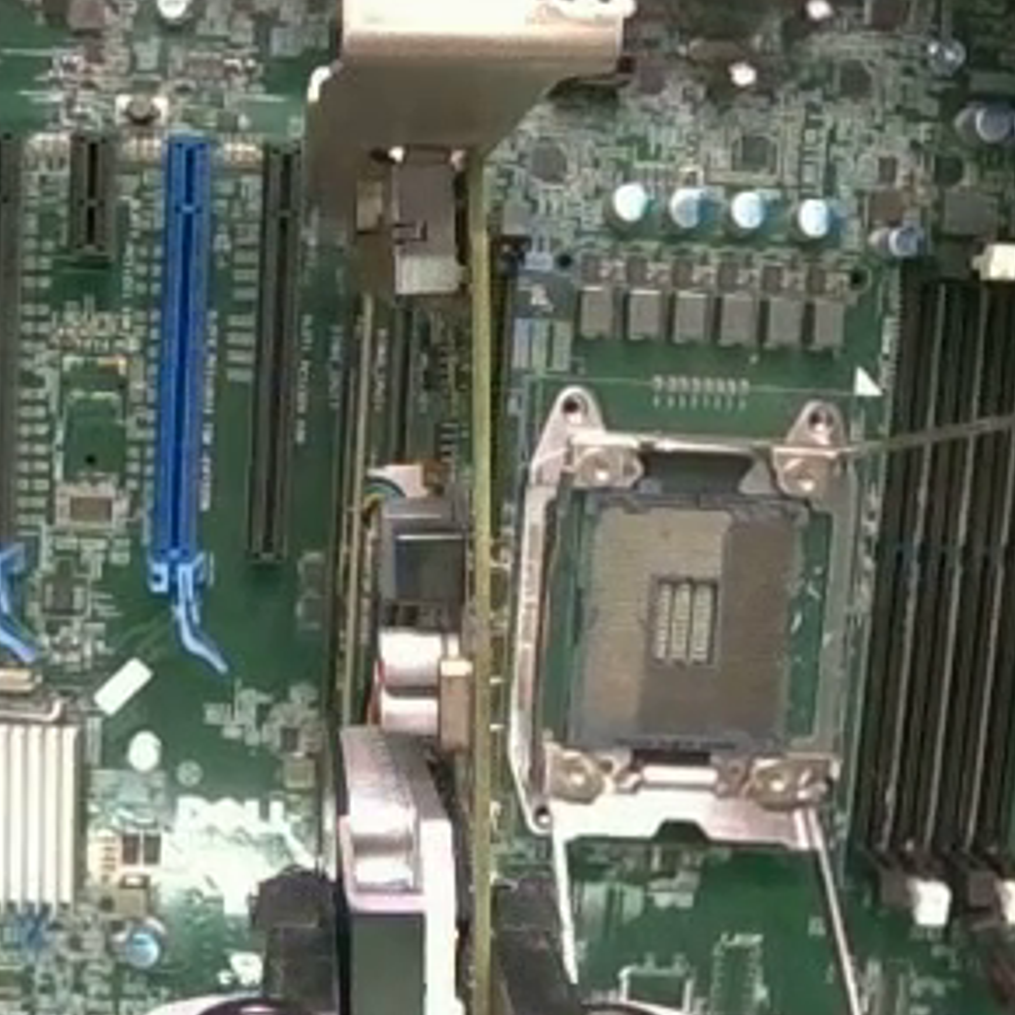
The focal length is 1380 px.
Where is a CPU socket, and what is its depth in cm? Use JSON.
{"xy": [680, 589], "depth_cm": 31.2}
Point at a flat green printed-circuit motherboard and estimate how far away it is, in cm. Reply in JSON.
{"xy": [694, 918], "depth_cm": 32.2}
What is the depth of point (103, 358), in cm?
30.3
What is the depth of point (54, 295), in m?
0.301
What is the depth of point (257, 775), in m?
0.314
